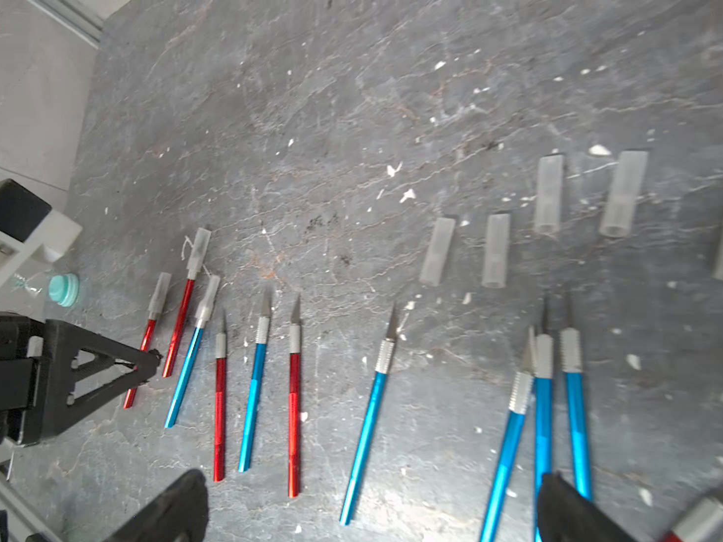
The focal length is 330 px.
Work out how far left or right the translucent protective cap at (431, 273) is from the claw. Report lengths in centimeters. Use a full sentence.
For the fingers to line up with the translucent protective cap at (431, 273), the hand should shift 3.3 cm right.
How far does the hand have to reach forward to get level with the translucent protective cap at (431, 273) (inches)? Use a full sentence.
Along where the gripper points, the separation between its tips and the translucent protective cap at (431, 273) is 5.1 in.
